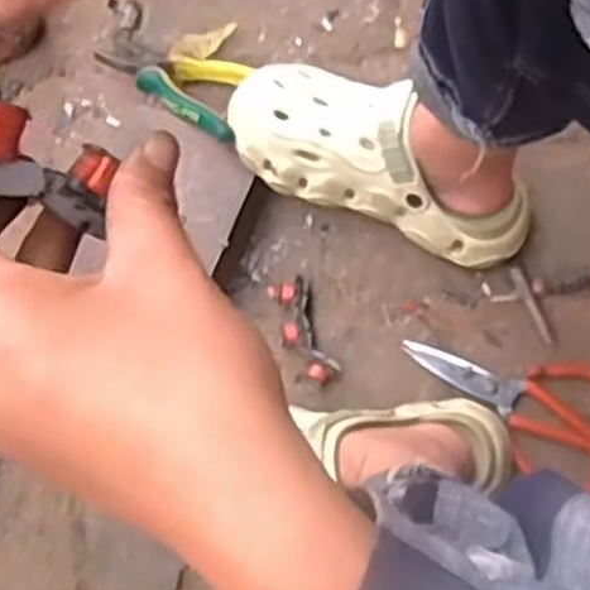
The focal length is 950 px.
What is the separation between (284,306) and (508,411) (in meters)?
0.210

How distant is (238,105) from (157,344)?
54.8 cm

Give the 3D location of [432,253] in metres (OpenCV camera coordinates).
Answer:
(0.121, -0.036, 0.816)

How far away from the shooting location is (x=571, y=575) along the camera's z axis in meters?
0.313

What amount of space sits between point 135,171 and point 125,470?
3.52 inches

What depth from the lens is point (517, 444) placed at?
0.784m

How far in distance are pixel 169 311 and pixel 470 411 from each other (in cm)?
55.5

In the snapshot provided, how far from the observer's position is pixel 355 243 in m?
0.830

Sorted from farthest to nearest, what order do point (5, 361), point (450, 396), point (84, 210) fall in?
point (450, 396) > point (84, 210) > point (5, 361)

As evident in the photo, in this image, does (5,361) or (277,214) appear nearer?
(5,361)

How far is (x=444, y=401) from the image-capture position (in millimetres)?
774

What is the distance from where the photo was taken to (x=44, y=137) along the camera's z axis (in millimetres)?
870

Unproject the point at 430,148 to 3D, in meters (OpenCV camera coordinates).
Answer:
(0.106, -0.114, 0.729)

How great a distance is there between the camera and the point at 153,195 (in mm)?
278

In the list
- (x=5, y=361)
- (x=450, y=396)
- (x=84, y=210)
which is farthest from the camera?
(x=450, y=396)

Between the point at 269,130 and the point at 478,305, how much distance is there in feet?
0.766

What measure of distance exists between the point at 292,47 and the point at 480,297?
0.281 meters

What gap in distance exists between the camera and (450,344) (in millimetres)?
812

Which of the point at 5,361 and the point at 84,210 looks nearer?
the point at 5,361

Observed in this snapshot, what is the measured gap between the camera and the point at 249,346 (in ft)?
0.831

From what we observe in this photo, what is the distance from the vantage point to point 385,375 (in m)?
0.806

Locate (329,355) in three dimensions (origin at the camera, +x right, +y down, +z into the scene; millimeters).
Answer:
(30, 52, 808)
